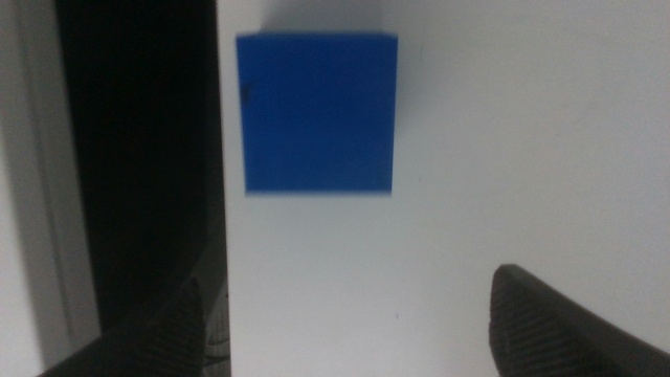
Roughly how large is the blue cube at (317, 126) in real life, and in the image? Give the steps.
True size ≈ 4.9 cm
Edge pixels: (317, 34), (317, 191)
Size in the image = 191 - 34 = 157 px
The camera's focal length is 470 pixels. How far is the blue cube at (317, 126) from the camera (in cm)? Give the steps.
Distance from the camera = focal length × true size / size in the image = 470 × 4.9 / 157 = 14.7 cm
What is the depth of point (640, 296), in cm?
23.6
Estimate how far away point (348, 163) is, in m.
0.153
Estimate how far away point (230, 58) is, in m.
0.206
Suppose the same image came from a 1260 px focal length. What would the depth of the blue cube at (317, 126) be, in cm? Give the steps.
Distance from the camera = focal length × true size / size in the image = 1260 × 4.9 / 157 = 39.3 cm
